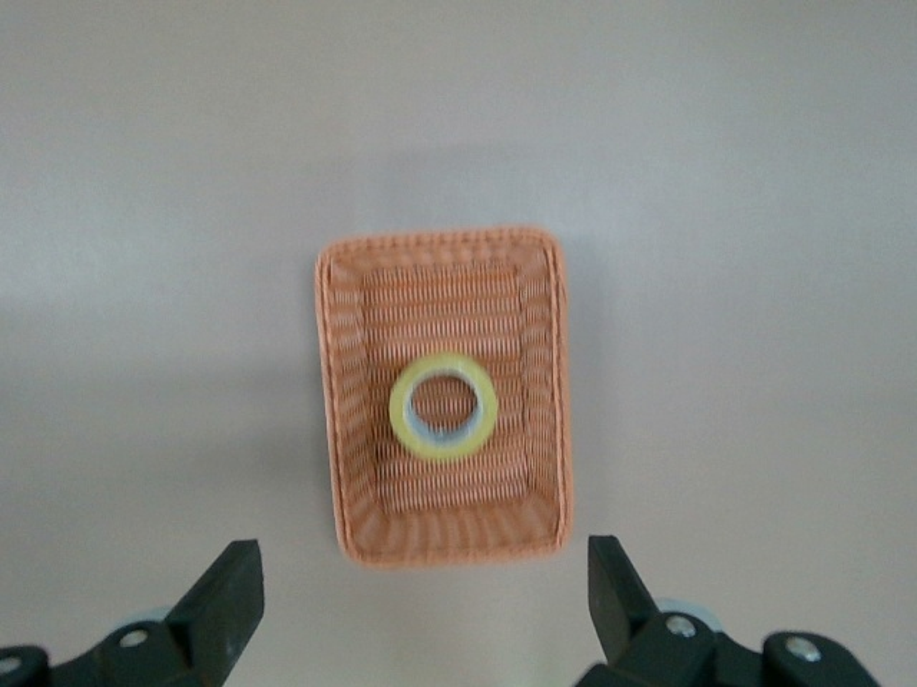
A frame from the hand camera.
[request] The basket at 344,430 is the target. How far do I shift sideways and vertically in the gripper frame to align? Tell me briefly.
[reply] Go 0.106 m left and 0.073 m down.
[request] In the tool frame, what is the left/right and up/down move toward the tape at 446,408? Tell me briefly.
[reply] You'd move 0.002 m left and 0.061 m down.
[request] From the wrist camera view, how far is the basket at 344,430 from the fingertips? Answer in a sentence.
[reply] Right now, the basket at 344,430 is 0.421 m from the gripper tips.
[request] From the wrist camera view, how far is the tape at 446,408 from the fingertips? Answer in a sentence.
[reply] Right now, the tape at 446,408 is 0.449 m from the gripper tips.
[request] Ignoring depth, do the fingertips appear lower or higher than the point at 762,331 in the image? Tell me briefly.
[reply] In the image, the fingertips appear lower than the point at 762,331.
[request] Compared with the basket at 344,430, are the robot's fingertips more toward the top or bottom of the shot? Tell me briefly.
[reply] The robot's fingertips are closer to the bottom edge than the basket at 344,430.
